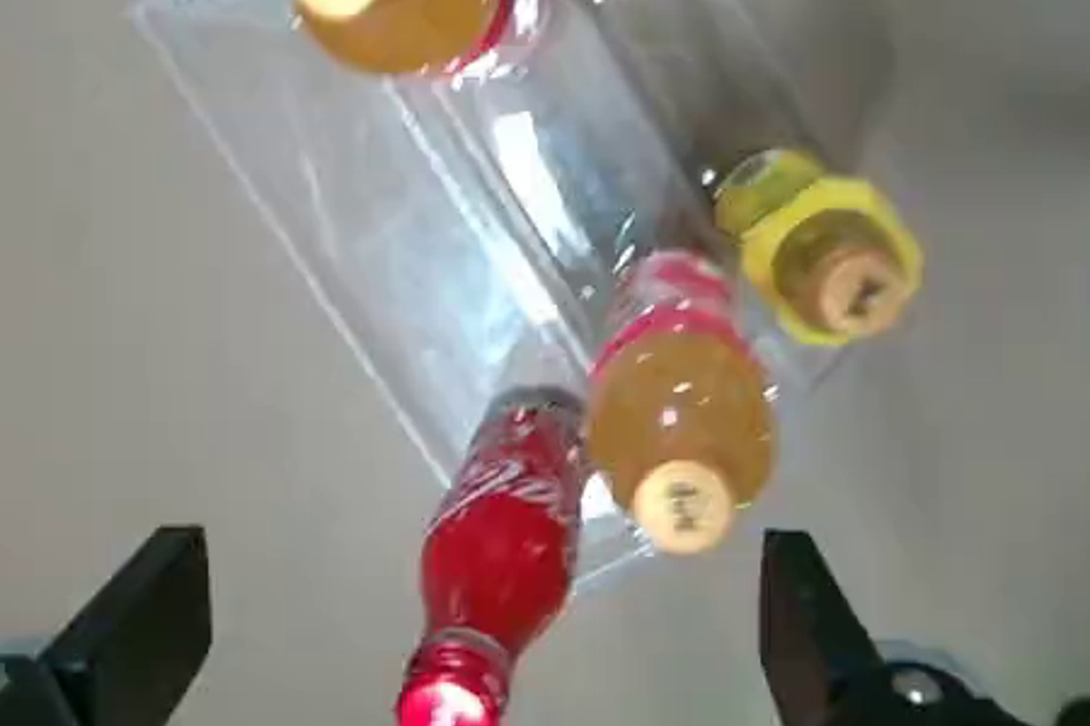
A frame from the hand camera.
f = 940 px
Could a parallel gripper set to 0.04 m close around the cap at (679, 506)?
Yes
